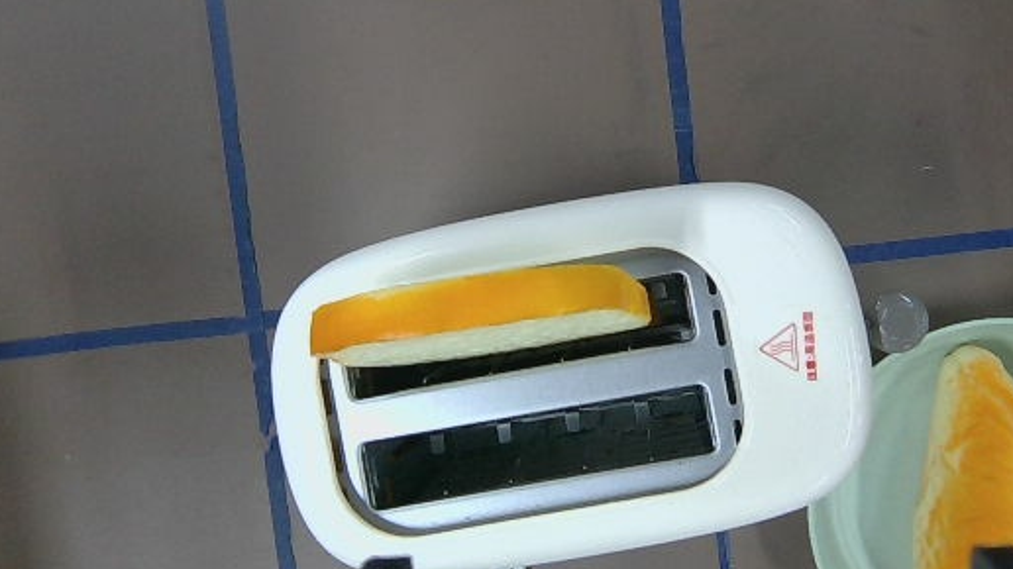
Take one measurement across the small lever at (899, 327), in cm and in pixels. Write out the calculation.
Actual span ≈ 2.2 cm
Opposite edges: (899, 293), (899, 352)
Span in pixels = 352 − 293 = 59 px
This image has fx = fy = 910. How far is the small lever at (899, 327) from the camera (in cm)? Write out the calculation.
Depth = focal length × actual span ÷ span in pixels = 910 × 2.2 ÷ 59 = 33.9 cm
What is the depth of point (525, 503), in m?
0.334
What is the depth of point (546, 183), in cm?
48.6
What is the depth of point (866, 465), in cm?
48.9
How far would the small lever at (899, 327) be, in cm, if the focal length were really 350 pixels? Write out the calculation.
Depth = focal length × actual span ÷ span in pixels = 350 × 2.2 ÷ 59 = 13.1 cm
